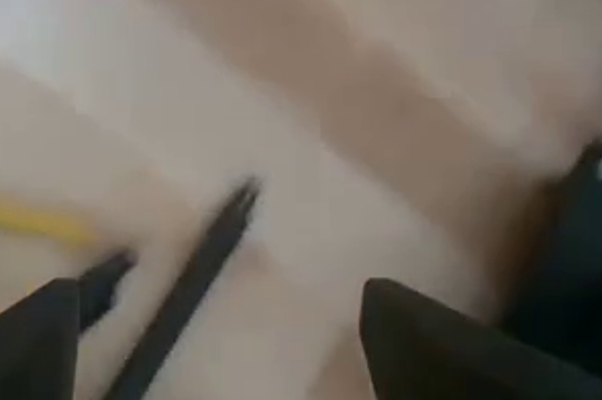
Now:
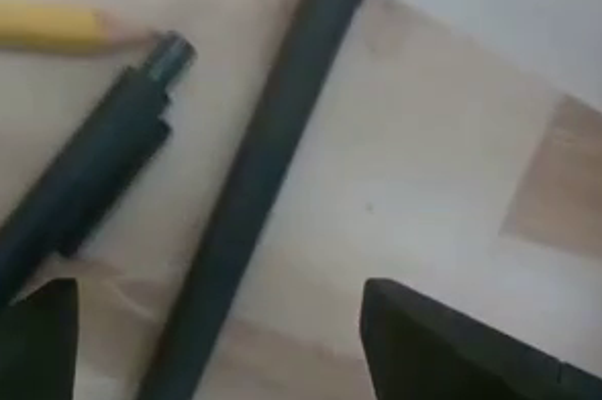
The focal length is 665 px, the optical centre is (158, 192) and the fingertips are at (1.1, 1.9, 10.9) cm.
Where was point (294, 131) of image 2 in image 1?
[184, 320]
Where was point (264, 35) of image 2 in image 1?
[176, 261]
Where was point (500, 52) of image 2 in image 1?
[314, 287]
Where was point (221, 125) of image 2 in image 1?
[141, 311]
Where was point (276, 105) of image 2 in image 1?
[176, 302]
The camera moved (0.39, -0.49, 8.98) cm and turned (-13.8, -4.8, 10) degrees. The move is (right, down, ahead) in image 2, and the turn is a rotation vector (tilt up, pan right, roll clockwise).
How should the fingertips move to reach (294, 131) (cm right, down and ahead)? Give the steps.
Same point in image 1: (184, 320)
Lens distortion: small
With the camera's turn undone = (184, 320) rotated by (13.8, 4.8, -10) degrees = (247, 148)
Shift in x = 247 - 294 = -47 px
Pixels from centre = 247 - 158 = 89 px
Depth = (focal length · move right - pixels from centre · move ahead) / shift = (665 · 0.39 - 89 · 8.98) / (-47) = (259.35 - 799.22) / (-47) = -539.87 / (-47) = 11.5 cm
Right of the camera = (x - centre x) · depth / focal length = (294 - 158) · 11.5 / 665 = 2.4 cm
Down from the camera = (y - centre y) · depth / focal length = (131 - 192) · 11.5 / 665 = -1.1 cm
From the fingertips = (right, down, depth) - fingertips = (2.4, -1.1, 11.5) - (1.1, 1.9, 10.9) = (1.3, -3.0, 0.6) cm
Between the fingers? no
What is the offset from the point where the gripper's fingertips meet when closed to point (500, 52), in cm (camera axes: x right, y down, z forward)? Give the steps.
Same point in image 1: (314, 287)
Lens distortion: small
With the camera's turn undone = (314, 287) rotated by (13.8, 4.8, -10) degrees = (374, 93)
Shift in x = 374 - 500 = -126 px
Pixels from centre = 374 - 158 = 216 px
Depth = (focal length · move right - pixels from centre · move ahead) / shift = (665 · 0.39 - 216 · 8.98) / (-126) = (259.35 - 1939.68) / (-126) = -1680.33 / (-126) = 13.3 cm
Right of the camera = (x - centre x) · depth / focal length = (500 - 158) · 13.3 / 665 = 6.8 cm
Down from the camera = (y - centre y) · depth / focal length = (52 - 192) · 13.3 / 665 = -2.8 cm
From the fingertips = (right, down, depth) - fingertips = (6.8, -2.8, 13.3) - (1.1, 1.9, 10.9) = (5.7, -4.7, 2.4) cm
Between the fingers? no
